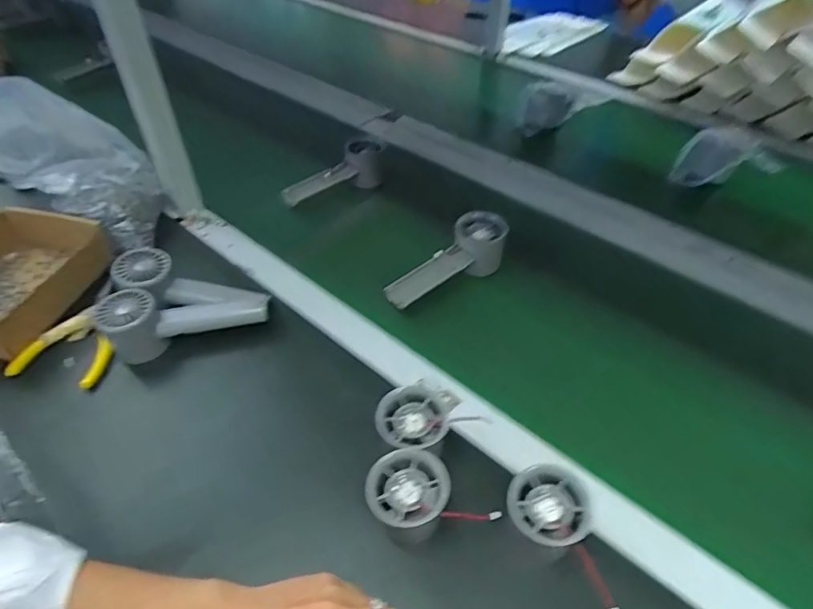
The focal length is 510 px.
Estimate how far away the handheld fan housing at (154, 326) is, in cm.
52.2
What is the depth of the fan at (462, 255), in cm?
58.4
